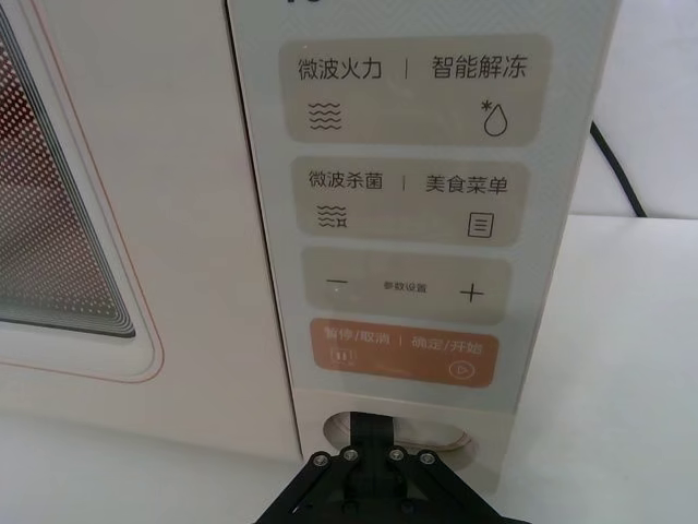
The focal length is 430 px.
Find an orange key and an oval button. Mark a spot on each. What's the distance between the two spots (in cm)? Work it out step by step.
Orange key: pixel (397, 353), depth ~ 13.9 cm
Oval button: pixel (448, 433), depth ~ 15.8 cm
Gap across the image ~ 4.0 cm
Depth gap = 15.8 - 13.9 = 1.9 cm
Total distance = sqrt(gap across the image**2 + depth gap**2) = sqrt(4.0**2 + 1.9**2) = 4.4 cm
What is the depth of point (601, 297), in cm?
30.2
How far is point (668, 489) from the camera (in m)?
0.188
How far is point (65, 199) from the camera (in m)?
0.141
